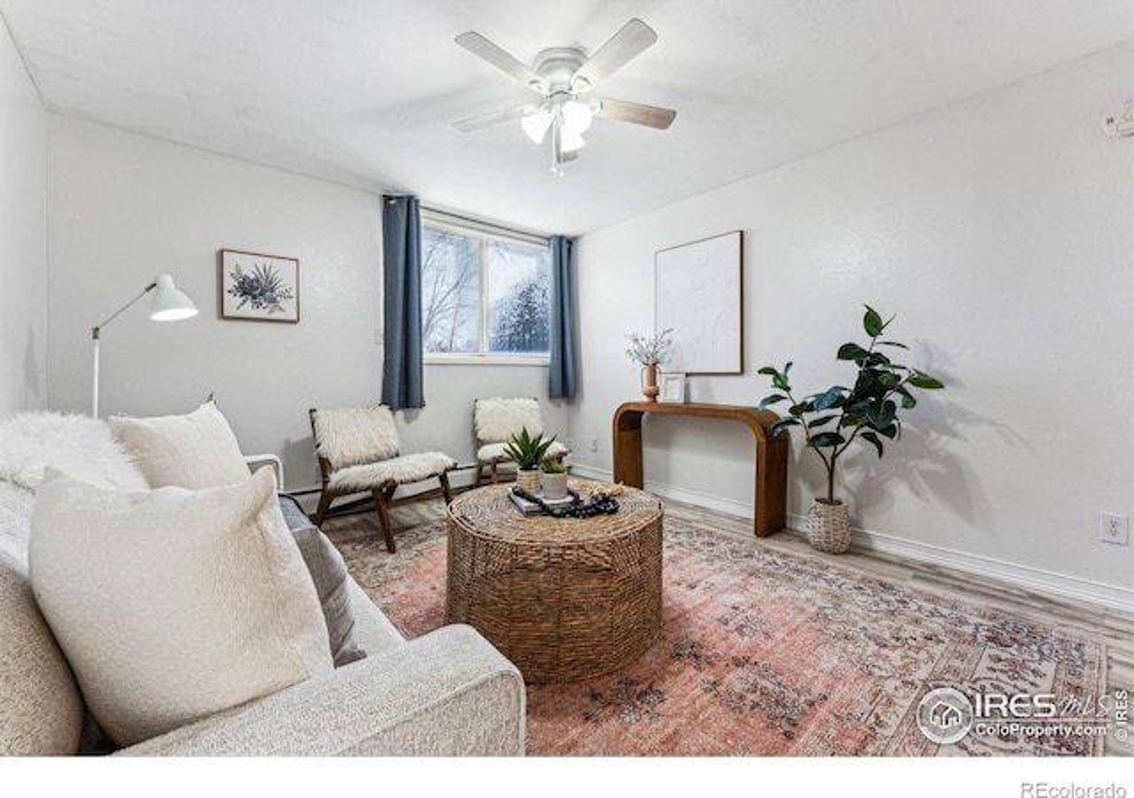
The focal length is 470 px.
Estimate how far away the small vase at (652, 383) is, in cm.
362.8
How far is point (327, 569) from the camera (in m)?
0.952
